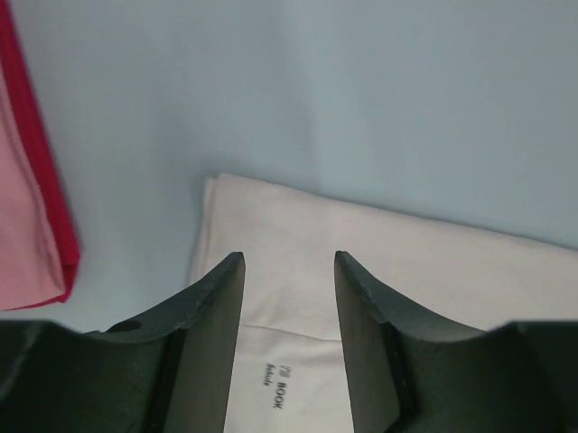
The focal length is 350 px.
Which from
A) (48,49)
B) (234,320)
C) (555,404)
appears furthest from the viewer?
(48,49)

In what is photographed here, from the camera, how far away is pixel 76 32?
21.6cm

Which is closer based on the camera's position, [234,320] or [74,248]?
[234,320]

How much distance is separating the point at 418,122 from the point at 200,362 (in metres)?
0.209

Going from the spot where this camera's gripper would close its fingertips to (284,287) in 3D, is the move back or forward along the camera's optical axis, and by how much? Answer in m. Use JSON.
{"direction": "forward", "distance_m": 0.092}

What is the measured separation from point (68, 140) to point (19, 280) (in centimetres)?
9.0

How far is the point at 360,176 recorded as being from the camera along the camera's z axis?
0.777 feet

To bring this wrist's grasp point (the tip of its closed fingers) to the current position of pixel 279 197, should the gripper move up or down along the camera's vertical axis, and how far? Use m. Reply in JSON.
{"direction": "up", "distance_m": 0.030}

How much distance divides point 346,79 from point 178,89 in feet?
0.352

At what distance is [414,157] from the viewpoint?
237 millimetres

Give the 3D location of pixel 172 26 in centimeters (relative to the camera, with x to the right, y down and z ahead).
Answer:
(-7.2, -11.7, 21.8)

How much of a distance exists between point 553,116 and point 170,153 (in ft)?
0.849

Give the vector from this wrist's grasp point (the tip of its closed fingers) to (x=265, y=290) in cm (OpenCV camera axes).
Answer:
(-1.5, 3.3, 9.2)

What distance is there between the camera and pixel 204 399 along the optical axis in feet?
0.278

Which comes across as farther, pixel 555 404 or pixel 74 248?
pixel 74 248

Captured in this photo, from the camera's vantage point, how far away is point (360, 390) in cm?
9.8

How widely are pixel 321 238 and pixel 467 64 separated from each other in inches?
5.90

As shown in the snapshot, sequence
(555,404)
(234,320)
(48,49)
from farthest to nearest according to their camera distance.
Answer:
(48,49), (234,320), (555,404)

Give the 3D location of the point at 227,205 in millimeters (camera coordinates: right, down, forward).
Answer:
(-41, -7, 233)

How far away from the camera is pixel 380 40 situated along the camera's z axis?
225 mm

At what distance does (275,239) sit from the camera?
9.34 inches

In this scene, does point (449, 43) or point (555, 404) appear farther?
point (449, 43)

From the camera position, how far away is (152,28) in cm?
21.8

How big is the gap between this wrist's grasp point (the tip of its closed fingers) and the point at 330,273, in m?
0.100

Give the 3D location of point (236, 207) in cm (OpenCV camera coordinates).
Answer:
(-3.5, -0.6, 23.3)

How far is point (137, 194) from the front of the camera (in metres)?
0.231
